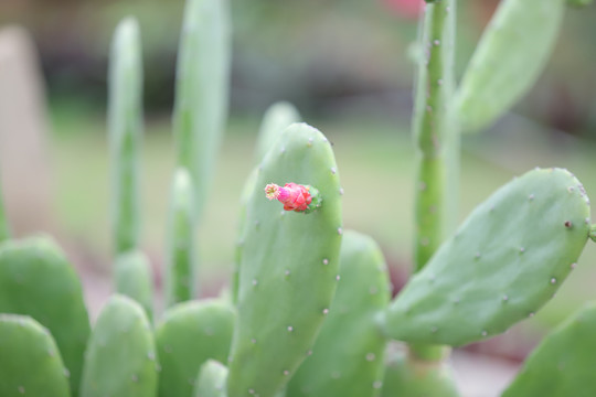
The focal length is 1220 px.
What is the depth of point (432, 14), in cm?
92.5
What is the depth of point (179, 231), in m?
1.136
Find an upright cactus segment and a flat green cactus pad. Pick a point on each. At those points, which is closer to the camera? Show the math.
Upright cactus segment: at (126, 132), depth ≈ 120.1 cm
Flat green cactus pad: at (497, 264), depth ≈ 91.9 cm
Depths: 91.9 < 120.1
Closer: flat green cactus pad
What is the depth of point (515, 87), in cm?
111.3
